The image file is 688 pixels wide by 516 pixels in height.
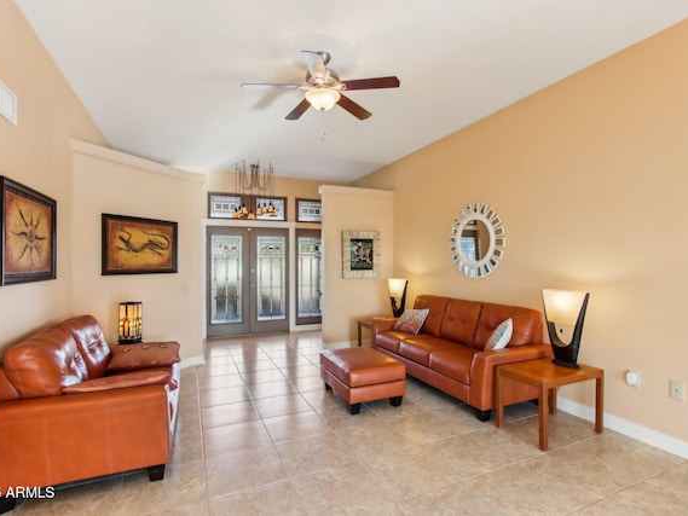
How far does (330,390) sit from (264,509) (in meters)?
1.99

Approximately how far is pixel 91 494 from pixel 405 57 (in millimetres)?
3996

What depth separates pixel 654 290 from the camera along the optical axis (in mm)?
2831

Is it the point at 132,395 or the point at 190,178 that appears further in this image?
the point at 190,178

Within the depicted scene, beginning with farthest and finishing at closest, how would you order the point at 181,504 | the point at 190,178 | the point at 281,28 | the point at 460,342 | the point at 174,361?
1. the point at 190,178
2. the point at 460,342
3. the point at 174,361
4. the point at 281,28
5. the point at 181,504

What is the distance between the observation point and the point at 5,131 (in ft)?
7.99

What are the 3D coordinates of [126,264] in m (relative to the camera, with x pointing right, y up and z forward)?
(-2.66, -0.07, 4.47)

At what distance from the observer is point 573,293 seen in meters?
3.10

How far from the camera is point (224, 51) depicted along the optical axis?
9.86ft

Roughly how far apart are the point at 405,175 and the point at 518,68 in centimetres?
297

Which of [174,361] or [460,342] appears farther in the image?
[460,342]

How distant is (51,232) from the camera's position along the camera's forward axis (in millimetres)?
3206

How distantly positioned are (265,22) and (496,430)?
3807mm

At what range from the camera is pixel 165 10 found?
2.52m

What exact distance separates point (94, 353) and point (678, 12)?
5391mm

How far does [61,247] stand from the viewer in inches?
140

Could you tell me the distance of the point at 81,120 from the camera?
4.05 metres

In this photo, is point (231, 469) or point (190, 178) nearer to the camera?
point (231, 469)

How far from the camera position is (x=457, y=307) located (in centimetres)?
452

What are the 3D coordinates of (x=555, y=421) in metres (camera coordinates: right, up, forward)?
(1.98, -1.53, 3.29)

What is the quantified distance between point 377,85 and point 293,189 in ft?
16.5

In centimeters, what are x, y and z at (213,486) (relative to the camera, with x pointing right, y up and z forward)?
(-87, -153, 243)

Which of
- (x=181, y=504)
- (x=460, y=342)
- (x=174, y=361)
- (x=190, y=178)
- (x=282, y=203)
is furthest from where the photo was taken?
(x=282, y=203)
